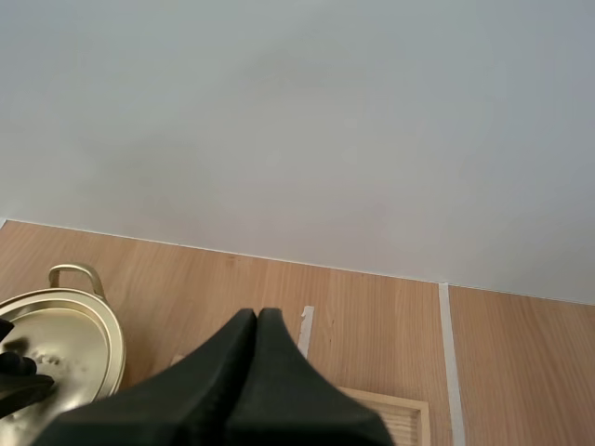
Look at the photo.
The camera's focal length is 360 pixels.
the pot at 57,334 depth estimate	337 mm
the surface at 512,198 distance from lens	330 mm
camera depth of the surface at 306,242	437 mm
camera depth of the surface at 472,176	318 mm
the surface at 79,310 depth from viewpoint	355 mm
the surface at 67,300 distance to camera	356 mm
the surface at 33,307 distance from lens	355 mm
